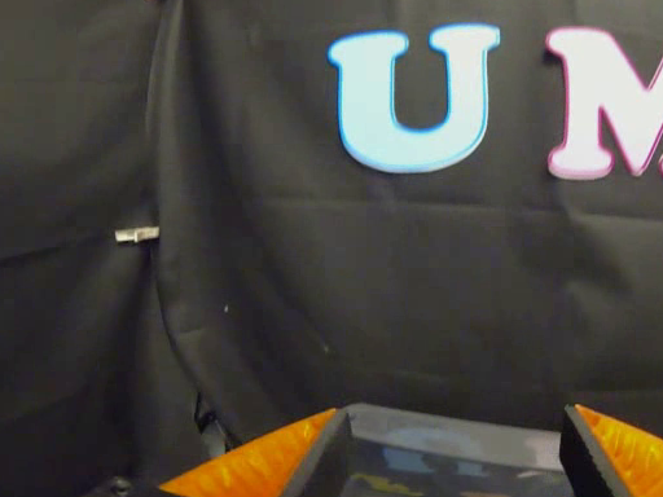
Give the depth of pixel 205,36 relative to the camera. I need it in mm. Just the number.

682

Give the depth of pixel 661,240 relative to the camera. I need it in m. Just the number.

0.404

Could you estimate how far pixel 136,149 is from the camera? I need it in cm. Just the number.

73.9

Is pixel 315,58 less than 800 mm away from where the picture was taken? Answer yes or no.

Yes.

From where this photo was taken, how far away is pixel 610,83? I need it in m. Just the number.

0.401

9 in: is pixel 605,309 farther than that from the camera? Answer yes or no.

Yes.

